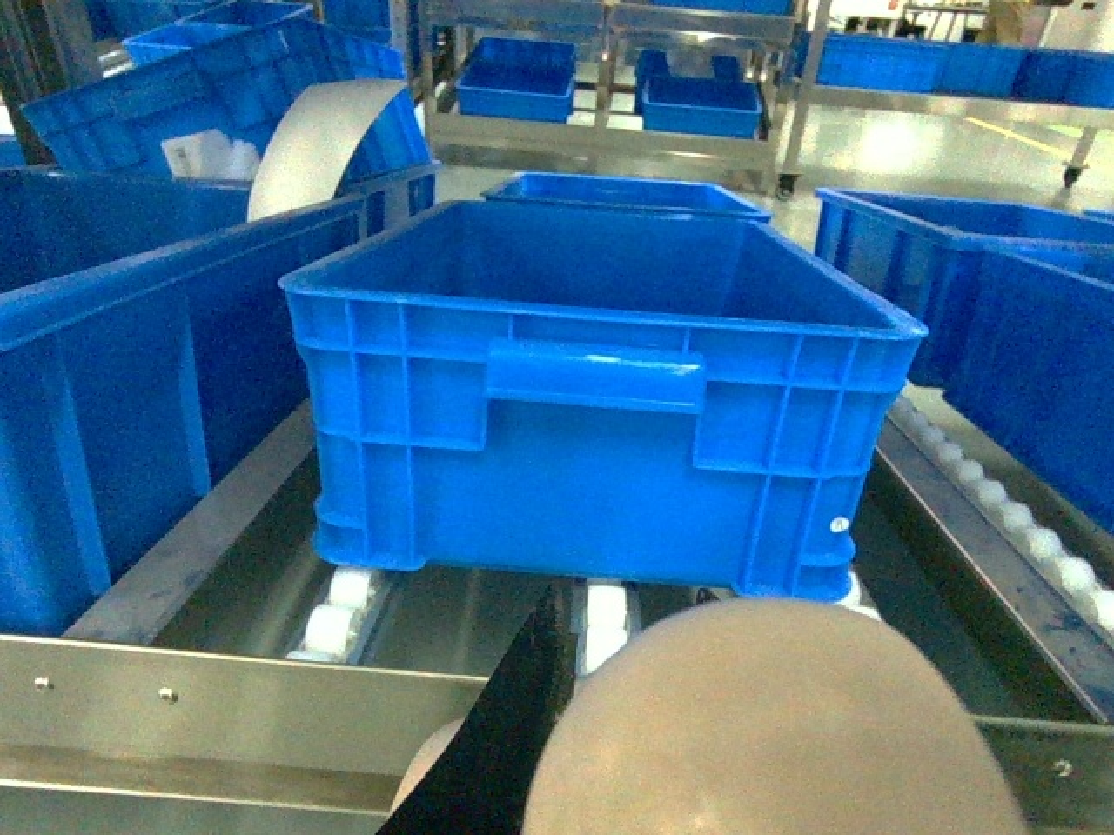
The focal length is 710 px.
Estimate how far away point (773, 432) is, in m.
0.35
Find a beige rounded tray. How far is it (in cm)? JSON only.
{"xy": [766, 731], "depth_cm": 6.6}
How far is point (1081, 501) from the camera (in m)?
0.54
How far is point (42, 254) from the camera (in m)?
0.70
